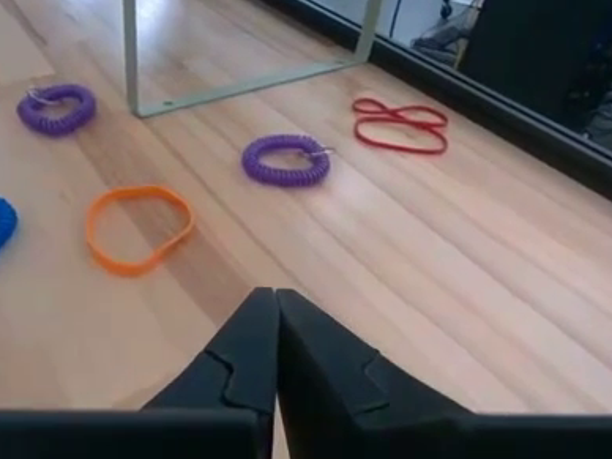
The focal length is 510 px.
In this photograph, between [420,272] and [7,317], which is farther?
[420,272]

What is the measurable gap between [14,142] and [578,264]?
13.07 inches

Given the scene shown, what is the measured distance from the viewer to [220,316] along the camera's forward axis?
225 millimetres

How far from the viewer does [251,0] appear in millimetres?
544

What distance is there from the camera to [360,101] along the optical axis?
404mm

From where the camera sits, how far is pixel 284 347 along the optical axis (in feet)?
0.282

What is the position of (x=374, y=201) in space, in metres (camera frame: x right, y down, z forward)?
(0.039, -0.017, 0.311)

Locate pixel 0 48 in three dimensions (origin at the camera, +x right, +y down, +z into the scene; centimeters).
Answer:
(-24.4, -14.6, 37.5)

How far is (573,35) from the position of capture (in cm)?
204.4

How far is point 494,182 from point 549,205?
35mm

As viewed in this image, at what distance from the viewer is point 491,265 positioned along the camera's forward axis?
0.288 m

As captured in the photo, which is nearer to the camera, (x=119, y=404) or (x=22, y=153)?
(x=119, y=404)

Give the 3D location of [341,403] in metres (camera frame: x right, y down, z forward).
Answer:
(0.004, 0.021, 0.063)

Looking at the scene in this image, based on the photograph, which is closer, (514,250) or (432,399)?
(432,399)

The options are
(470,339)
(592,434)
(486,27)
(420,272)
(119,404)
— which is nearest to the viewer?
(592,434)

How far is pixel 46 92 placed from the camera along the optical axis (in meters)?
0.324

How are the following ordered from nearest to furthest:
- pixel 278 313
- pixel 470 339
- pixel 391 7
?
pixel 278 313
pixel 470 339
pixel 391 7

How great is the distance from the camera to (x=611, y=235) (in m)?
0.329

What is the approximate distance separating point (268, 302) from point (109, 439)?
2.56 inches

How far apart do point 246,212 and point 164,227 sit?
4.7cm

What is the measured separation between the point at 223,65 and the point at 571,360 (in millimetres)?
317

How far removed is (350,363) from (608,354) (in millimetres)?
228

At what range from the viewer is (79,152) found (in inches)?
11.56
